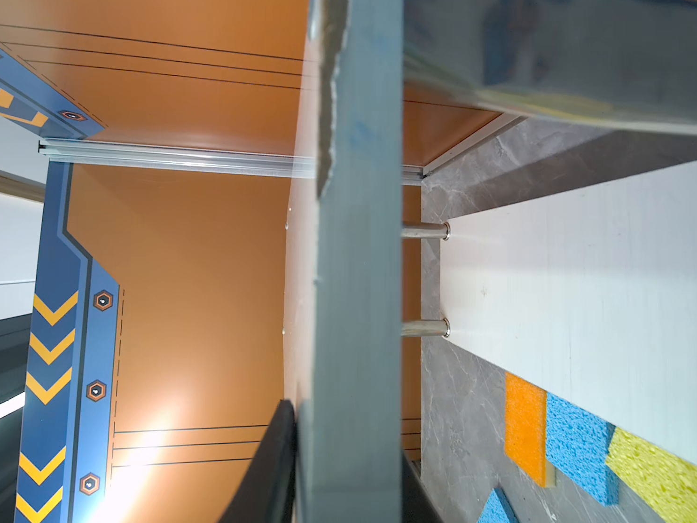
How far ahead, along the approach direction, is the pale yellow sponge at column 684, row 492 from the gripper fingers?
~3.1 inches
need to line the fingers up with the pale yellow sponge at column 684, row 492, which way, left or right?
Right
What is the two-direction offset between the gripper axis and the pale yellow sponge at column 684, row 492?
11.6 inches to the right, 8.2 inches down
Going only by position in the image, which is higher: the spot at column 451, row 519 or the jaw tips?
The jaw tips
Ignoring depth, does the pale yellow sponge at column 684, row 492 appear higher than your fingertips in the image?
No
